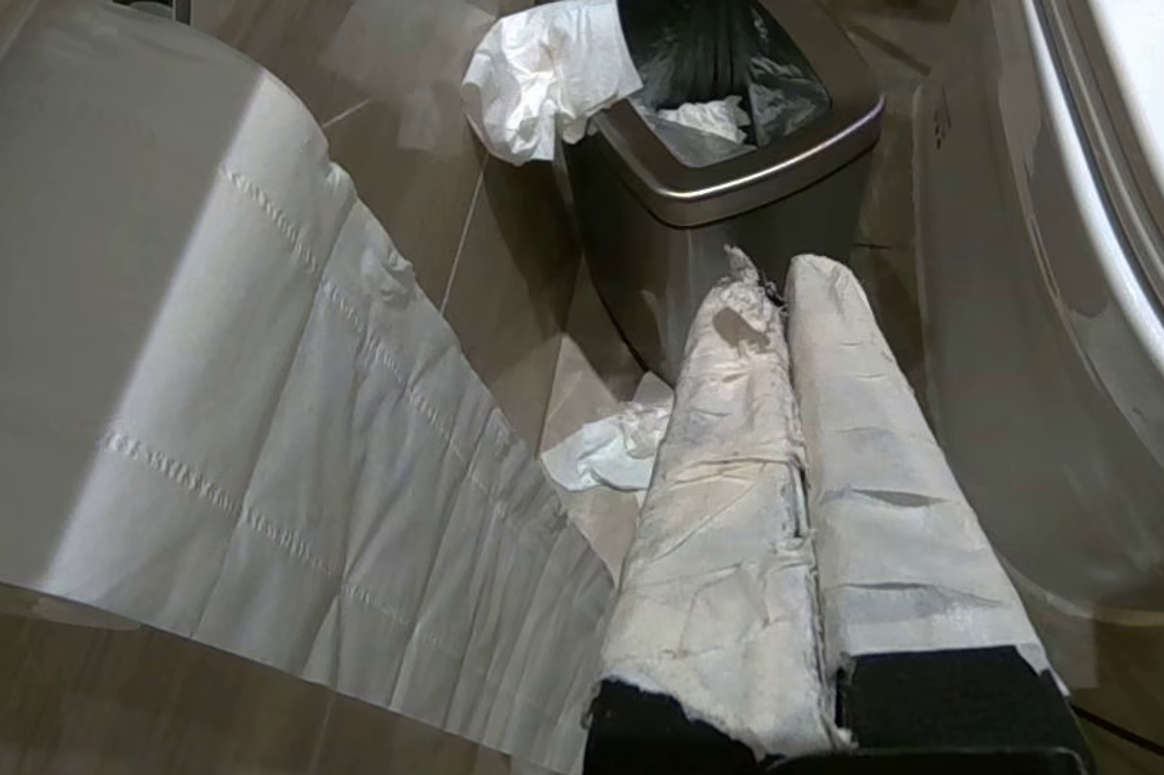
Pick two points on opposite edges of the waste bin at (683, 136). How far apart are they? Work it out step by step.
Physical span ~ 22.7 cm
Opposite edges: (573, 208), (843, 33)
Span in the image = sqrt((843 - 573)**2 + (208 - 33)**2) = 322 px
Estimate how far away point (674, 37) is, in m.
0.73
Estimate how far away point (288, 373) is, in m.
0.19
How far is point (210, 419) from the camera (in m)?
0.16
